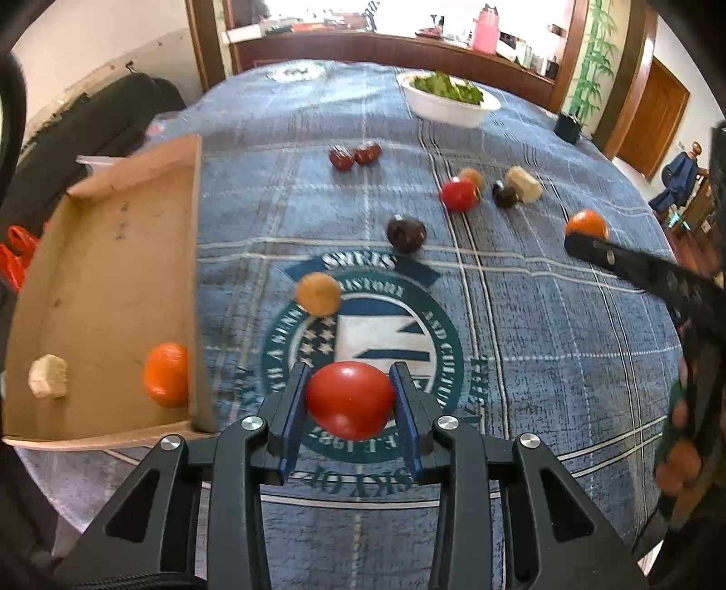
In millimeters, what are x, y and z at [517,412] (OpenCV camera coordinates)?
(99, 68, 134)

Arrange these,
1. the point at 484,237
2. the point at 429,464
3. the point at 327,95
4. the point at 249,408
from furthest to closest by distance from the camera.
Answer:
the point at 327,95 → the point at 484,237 → the point at 249,408 → the point at 429,464

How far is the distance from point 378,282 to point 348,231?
0.163 feet

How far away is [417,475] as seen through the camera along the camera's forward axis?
0.213 feet

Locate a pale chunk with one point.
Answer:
[47,376]

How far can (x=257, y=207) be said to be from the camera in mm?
222

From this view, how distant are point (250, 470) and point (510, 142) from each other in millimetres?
419

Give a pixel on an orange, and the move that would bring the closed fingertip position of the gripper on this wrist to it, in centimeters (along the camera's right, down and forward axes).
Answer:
(167, 380), offset (-9.0, 0.6, -1.7)

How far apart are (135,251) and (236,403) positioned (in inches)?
6.48

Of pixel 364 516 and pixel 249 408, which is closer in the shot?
pixel 364 516

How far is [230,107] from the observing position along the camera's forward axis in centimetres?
35.7

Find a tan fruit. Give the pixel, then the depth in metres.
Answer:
(317, 293), 0.155 metres

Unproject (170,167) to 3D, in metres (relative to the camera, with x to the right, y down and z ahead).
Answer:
(-0.207, -0.151, 0.250)

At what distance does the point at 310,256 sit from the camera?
0.633ft

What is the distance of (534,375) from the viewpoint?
14.6cm

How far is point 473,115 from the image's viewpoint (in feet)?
0.92

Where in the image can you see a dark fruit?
(406,233)

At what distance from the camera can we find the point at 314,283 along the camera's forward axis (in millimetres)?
155

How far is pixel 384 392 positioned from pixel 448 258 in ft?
0.42

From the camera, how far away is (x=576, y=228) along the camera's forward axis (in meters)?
0.13

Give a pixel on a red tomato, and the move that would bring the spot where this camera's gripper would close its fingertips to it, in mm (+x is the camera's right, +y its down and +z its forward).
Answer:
(349, 399), offset (0, 1, -35)

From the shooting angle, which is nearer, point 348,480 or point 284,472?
point 284,472
